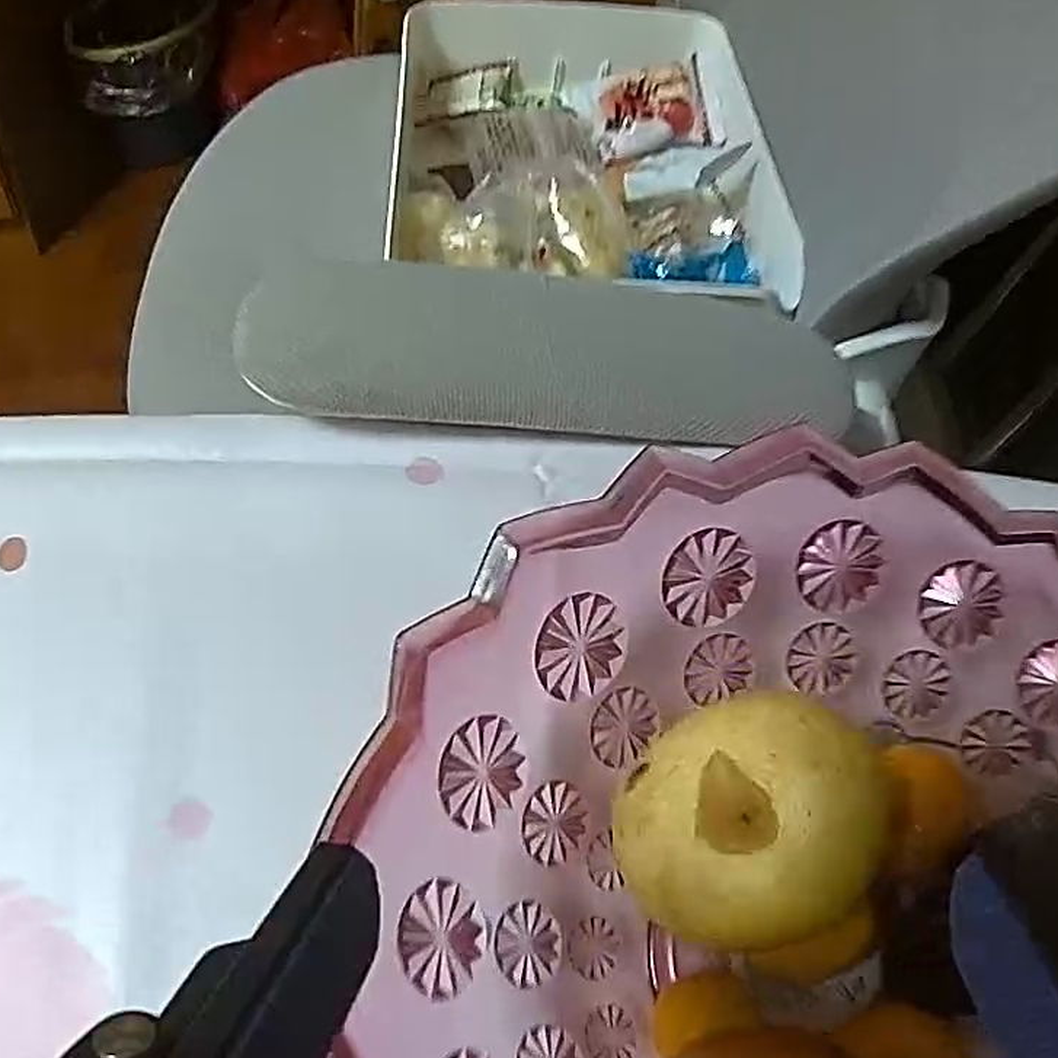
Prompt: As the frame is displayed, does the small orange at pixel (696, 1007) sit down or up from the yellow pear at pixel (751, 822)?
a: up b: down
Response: b: down

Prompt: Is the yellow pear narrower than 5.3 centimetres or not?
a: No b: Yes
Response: a: No

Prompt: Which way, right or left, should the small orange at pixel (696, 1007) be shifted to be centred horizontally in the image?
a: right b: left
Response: b: left

